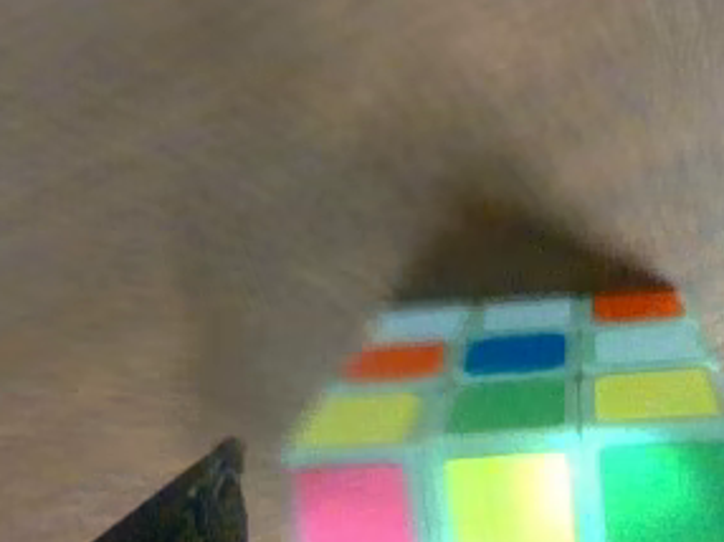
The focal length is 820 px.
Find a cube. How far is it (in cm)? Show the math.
Location: (358, 457)
Edges: (292, 486), (426, 486)
Span in the image = 426 - 292 = 134 px
Real span ≈ 1.7 cm
Distance from the camera = focal length × real span / span in the image = 820 × 1.7 / 134 = 10.4 cm
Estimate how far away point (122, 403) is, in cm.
16.6
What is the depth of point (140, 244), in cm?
16.0
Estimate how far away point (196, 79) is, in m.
0.15
